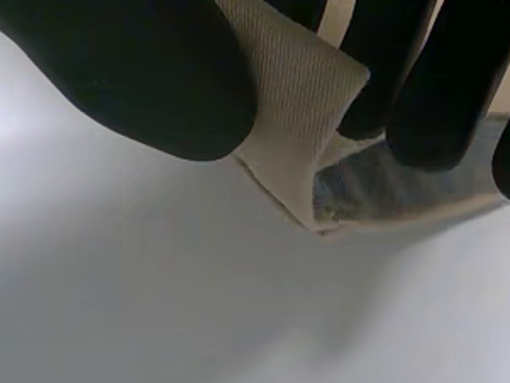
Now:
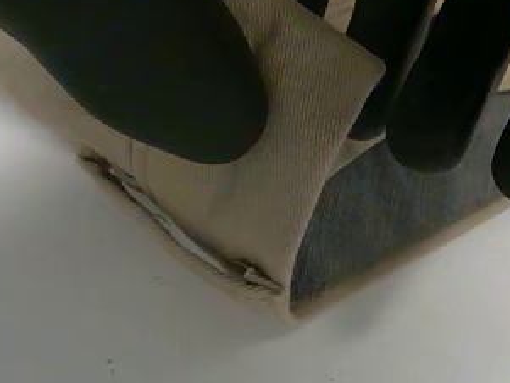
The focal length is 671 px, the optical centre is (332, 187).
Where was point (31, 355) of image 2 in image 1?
out of view
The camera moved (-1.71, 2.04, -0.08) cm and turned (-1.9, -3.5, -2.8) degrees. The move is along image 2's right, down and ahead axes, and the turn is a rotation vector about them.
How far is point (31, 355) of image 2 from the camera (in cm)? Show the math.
Match in image 1: out of view, so can't triangulate
Depth by eye ≈ 14.3 cm
